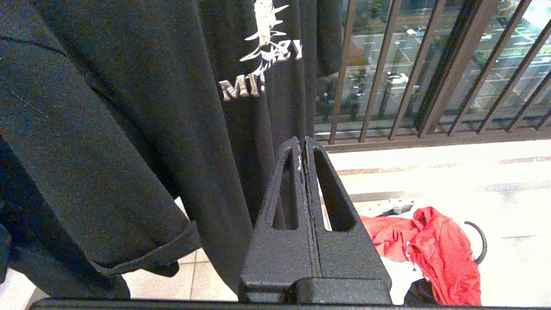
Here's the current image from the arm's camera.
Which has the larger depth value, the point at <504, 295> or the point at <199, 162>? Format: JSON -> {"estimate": "point at <504, 295>"}
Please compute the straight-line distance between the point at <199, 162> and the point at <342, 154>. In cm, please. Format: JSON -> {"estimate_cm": 98.2}
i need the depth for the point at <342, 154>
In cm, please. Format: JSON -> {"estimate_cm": 118.9}
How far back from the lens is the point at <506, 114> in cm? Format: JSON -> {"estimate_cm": 115.5}
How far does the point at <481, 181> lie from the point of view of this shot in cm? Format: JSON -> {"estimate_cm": 129.3}
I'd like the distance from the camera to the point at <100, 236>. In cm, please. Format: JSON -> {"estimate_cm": 22.3}
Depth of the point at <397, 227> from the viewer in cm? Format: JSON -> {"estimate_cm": 86.9}
